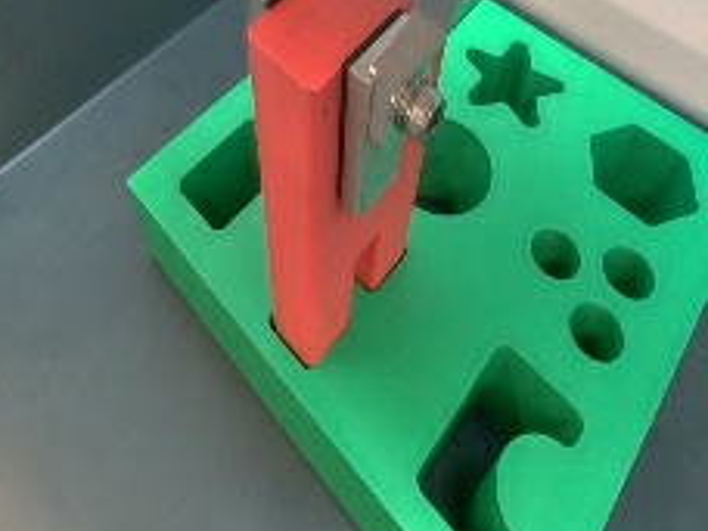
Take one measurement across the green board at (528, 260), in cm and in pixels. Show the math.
True size ≈ 23.8 cm
Endpoints: (296, 438), (696, 133)
Size in pixels = √((696 - 296)² + (438 - 133)²) = 503 px
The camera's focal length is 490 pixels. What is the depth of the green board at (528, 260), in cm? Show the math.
Depth = focal length · true size / size in pixels = 490 · 23.8 / 503 = 23.2 cm
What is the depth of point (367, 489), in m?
0.179
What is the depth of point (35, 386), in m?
0.250
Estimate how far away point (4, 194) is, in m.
0.310
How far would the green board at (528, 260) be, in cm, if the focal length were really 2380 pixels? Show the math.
Depth = focal length · true size / size in pixels = 2380 · 23.8 / 503 = 112.6 cm
